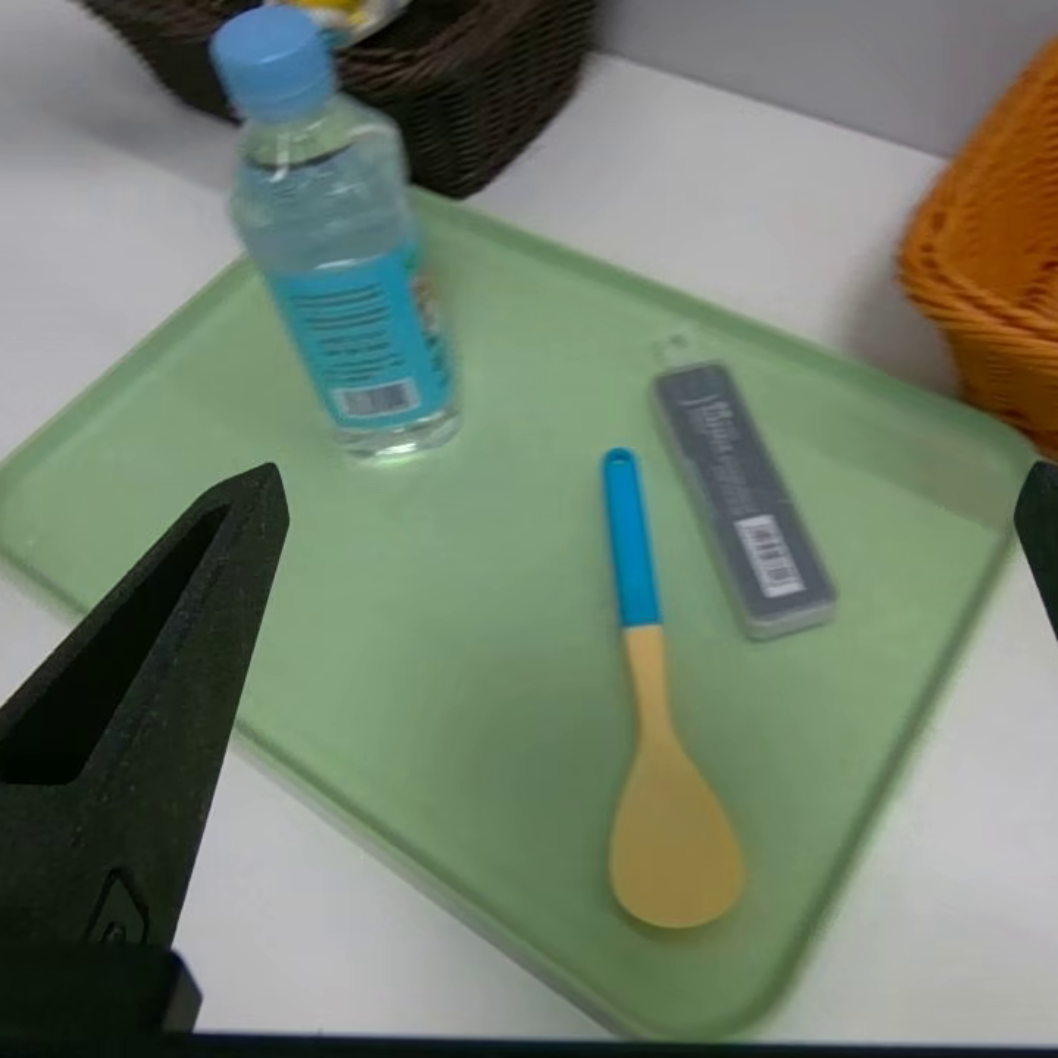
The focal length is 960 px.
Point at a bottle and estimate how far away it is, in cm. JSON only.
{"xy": [319, 193], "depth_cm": 30.6}
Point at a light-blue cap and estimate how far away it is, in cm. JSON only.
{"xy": [268, 46], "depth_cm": 27.9}
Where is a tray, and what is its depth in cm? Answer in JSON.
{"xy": [437, 695], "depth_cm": 34.8}
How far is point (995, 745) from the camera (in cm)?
32.2
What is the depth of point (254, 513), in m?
0.106
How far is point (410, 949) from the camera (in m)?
0.303
